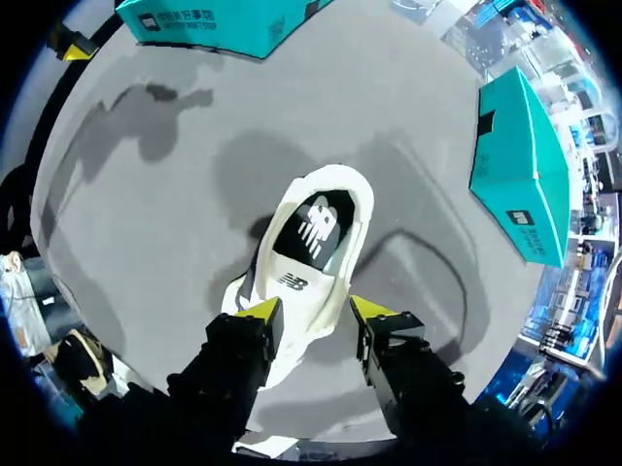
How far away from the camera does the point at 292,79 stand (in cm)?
24.0

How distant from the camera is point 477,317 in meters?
0.308

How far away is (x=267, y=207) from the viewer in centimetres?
24.2

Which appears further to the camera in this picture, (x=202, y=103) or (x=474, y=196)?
(x=474, y=196)

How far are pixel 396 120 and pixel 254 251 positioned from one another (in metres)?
0.271

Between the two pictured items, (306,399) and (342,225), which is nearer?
(342,225)

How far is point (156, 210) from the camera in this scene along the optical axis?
218mm

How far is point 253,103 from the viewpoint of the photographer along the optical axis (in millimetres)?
234

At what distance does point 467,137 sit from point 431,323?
1.145 feet

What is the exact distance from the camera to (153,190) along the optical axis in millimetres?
216

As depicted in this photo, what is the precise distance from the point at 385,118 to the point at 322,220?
185 millimetres

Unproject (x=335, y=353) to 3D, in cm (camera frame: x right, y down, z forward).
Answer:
(3.0, 19.2, 26.0)

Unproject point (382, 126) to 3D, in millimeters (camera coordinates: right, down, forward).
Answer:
(95, -139, 260)

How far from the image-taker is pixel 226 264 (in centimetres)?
23.6

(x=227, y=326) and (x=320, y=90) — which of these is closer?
(x=227, y=326)

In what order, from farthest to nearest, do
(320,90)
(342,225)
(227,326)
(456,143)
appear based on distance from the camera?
1. (456,143)
2. (320,90)
3. (342,225)
4. (227,326)

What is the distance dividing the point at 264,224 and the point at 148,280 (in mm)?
199

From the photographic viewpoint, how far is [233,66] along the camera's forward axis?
0.741 ft

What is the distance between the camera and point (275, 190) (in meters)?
0.243

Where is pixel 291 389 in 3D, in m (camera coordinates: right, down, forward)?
(-0.039, 0.267, 0.250)

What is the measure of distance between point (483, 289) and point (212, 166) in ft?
1.730

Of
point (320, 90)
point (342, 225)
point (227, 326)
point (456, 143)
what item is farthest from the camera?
point (456, 143)

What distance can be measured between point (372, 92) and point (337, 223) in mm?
213
